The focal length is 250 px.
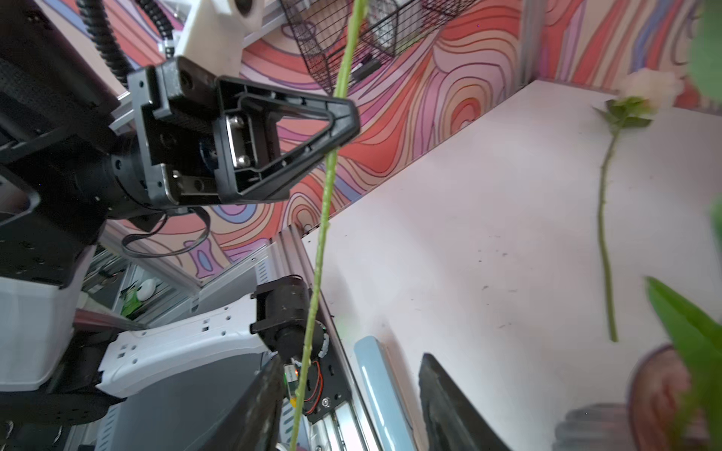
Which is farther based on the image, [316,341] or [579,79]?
[579,79]

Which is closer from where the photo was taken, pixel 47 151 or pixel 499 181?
pixel 47 151

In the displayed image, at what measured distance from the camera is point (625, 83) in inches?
18.50

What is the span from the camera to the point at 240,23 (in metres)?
0.17

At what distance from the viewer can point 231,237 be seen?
0.62 meters

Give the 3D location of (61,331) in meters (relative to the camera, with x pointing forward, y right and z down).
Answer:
(0.228, -0.257, 0.090)

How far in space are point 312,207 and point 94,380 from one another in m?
0.47

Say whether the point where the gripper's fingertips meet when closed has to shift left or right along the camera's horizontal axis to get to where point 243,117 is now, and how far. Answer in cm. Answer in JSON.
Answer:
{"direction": "left", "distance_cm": 6.0}

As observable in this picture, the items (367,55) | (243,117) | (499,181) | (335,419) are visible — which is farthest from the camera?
(499,181)

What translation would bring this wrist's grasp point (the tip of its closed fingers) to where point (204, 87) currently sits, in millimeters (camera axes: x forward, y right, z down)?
(43, -76, -121)

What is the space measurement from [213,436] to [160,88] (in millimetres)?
142

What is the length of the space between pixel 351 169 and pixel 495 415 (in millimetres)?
517

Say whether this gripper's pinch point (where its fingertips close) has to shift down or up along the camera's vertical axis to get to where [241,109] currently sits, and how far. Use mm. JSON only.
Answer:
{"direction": "up", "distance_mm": 113}

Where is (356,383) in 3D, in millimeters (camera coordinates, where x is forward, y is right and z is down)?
(372, 16, 219)

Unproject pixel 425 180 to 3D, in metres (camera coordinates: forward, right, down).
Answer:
(0.575, 0.181, -0.096)

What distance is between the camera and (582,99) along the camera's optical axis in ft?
1.77

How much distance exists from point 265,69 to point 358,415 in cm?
55.0

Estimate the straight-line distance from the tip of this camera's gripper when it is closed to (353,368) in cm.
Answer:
33.2

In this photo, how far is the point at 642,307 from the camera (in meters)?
0.30

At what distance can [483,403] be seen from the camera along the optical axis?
0.30 metres

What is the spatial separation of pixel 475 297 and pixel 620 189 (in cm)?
28.1

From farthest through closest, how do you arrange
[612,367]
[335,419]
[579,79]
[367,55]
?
[579,79]
[367,55]
[335,419]
[612,367]

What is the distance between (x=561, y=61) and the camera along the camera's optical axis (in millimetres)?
606

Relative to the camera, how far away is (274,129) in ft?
0.57

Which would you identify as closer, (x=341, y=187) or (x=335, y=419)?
(x=335, y=419)

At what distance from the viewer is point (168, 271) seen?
0.58 m

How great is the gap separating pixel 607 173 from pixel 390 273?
1.282 ft
